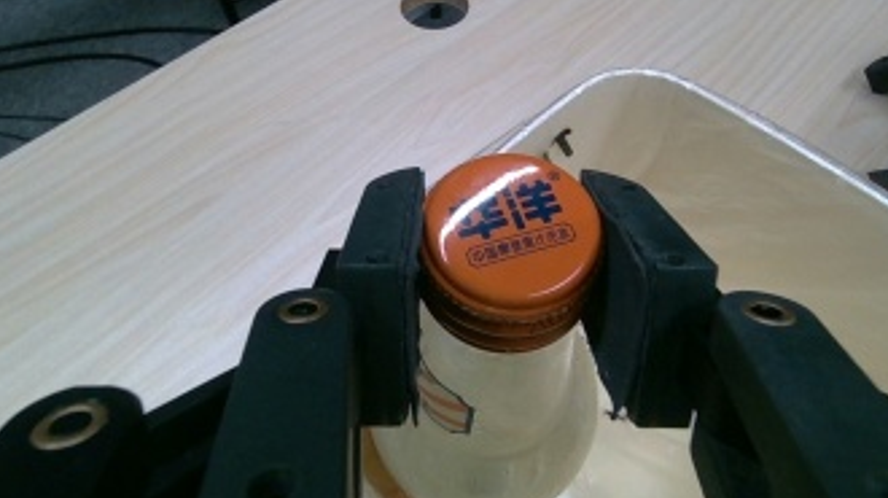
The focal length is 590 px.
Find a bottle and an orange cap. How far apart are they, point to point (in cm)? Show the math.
Bottle: at (496, 275), depth ~ 8.5 cm
Orange cap: at (512, 232), depth ~ 9.0 cm
Gap in the image plane ~ 0.7 cm
Depth gap = 9.0 - 8.5 = 0.5 cm
Distance = sqrt(gap in the image plane**2 + depth gap**2) = sqrt(0.7**2 + 0.5**2) = 0.9 cm
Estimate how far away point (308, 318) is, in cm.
6.9
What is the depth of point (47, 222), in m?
0.33
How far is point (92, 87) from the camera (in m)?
1.22
